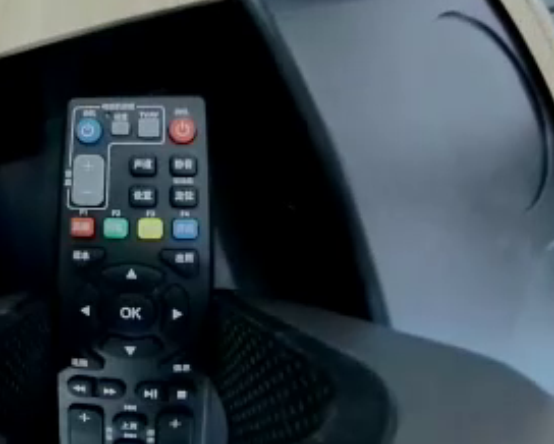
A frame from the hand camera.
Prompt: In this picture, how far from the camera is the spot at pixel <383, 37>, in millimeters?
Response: 97mm

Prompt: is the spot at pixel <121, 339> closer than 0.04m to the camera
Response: No

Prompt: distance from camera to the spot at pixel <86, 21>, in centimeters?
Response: 12.2cm

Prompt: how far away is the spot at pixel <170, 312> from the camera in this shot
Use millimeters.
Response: 91mm

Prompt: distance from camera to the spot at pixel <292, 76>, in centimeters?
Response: 8.3cm

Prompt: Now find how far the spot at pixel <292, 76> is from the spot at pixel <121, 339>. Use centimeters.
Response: 9.2cm

